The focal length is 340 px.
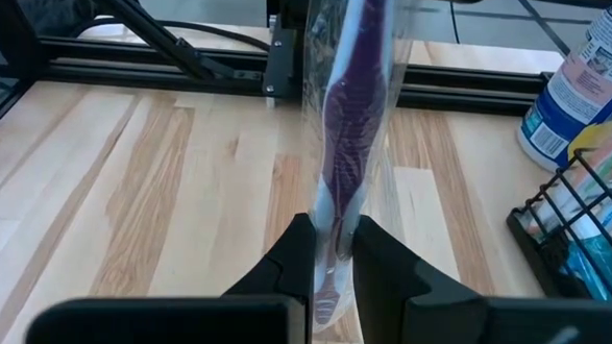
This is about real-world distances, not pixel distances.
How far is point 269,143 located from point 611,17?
1.115 ft

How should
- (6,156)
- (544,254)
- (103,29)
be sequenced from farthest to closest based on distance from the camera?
(103,29)
(6,156)
(544,254)

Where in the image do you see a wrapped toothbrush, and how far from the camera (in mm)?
(351,128), 86 mm

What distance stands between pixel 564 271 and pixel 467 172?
132 millimetres

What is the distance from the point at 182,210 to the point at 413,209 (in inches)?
8.96

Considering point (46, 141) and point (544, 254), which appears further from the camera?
point (46, 141)

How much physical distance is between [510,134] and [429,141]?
0.361 feet

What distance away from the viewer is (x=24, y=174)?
335 mm

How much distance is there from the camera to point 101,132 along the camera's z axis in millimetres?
380

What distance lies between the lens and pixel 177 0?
2.414m

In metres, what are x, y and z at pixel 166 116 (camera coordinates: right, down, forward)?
(-0.170, -0.068, 0.406)

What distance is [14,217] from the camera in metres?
0.304

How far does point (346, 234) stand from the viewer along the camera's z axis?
100 millimetres

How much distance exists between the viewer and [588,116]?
13.05 inches

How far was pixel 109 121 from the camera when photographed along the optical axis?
1.292ft

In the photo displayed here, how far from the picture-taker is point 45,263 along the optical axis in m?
0.279

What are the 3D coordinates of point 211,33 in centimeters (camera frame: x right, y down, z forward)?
(-15.0, -21.8, 53.0)

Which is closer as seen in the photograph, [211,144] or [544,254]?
[544,254]
